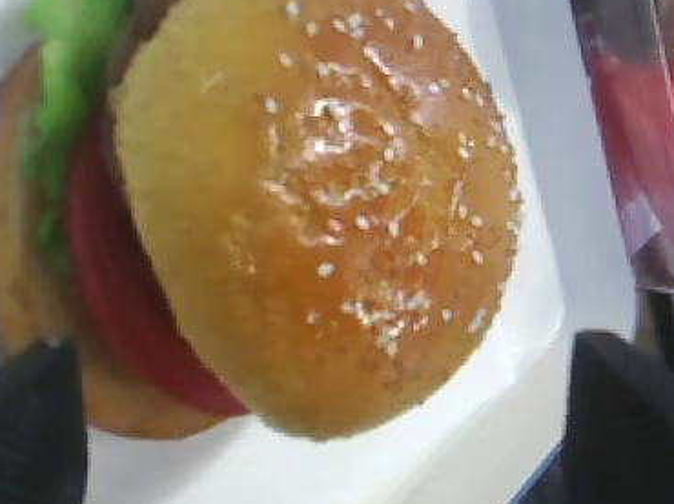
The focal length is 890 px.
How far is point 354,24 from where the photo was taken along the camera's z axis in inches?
5.79

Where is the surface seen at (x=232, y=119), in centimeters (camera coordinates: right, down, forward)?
(-1.6, -2.0, 13.4)

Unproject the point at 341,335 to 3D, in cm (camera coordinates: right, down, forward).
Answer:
(0.1, 1.3, 14.2)

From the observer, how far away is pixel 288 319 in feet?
0.45

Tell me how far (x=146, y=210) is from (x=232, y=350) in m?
0.03

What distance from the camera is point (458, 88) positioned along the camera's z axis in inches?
6.46

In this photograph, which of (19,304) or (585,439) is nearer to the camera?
(585,439)

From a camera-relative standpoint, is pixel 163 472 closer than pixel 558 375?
Yes

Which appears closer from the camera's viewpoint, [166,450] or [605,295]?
[166,450]

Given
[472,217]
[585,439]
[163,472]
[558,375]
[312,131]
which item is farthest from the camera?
[558,375]

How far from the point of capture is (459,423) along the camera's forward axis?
288mm

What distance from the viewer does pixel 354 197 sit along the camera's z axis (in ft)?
0.46

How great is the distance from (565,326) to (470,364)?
0.06 meters

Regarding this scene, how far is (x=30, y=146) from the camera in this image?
0.520 feet

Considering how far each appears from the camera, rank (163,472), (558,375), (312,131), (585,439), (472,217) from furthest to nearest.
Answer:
(558,375) > (163,472) > (472,217) > (312,131) > (585,439)

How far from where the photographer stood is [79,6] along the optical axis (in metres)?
0.16

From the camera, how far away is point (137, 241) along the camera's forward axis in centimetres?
15.8

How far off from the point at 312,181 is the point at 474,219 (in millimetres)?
38

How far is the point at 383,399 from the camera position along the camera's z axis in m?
0.15

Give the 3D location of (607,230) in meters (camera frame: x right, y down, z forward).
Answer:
(0.096, -0.008, 0.319)

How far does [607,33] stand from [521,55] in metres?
0.03

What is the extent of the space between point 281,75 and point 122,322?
56 mm

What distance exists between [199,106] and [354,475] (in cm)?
14.7
